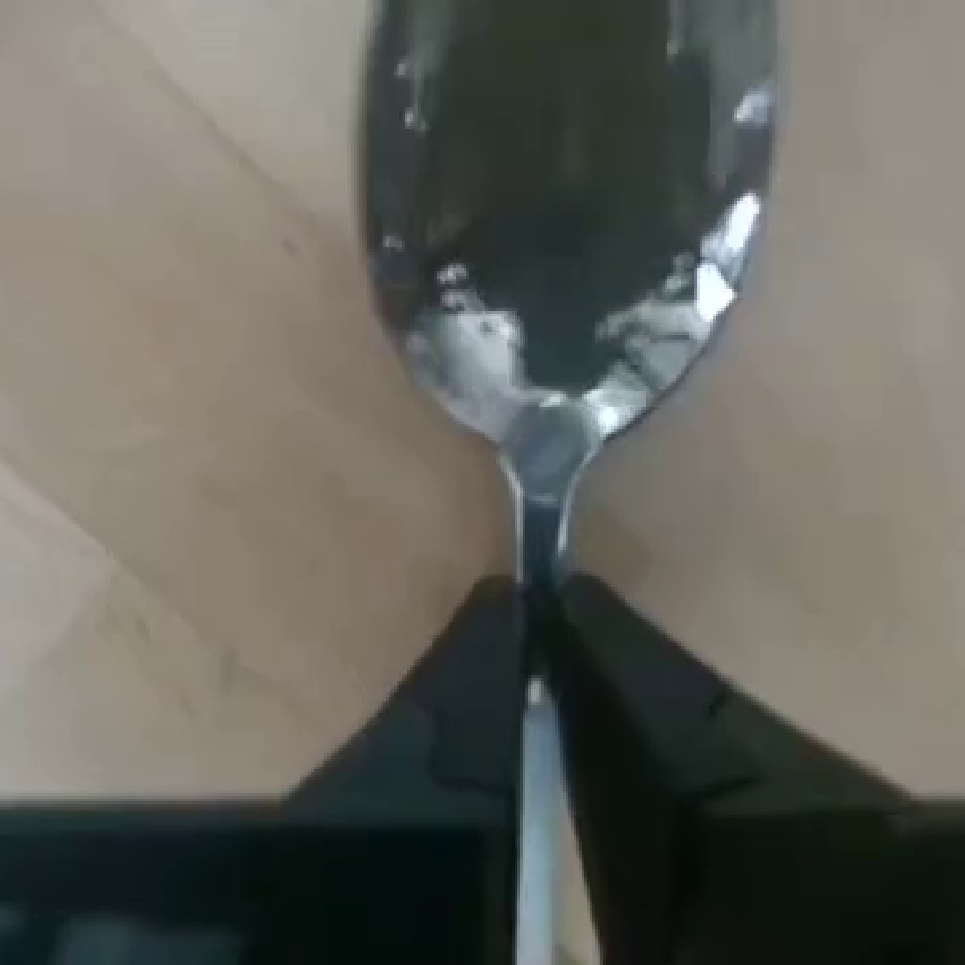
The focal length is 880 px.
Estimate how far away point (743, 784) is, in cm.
6.1
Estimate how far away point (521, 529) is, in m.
0.10
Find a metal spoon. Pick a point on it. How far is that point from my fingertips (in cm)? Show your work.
Where the fingertips would meet: at (534, 630), depth ≈ 10.9 cm
Metal spoon: at (566, 186), depth ≈ 8.7 cm
Ahead = object depth - fingertip depth = 8.7 - 10.9 = -2.2 cm
Right of the fingertips ≈ 0.1 cm
Down from the fingertips ≈ -4.8 cm
Total distance = √(ahead² + right² + down²) = √((-2.2)² + 0.1² + (-4.8)²) = 5.3 cm
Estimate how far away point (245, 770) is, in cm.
10.9
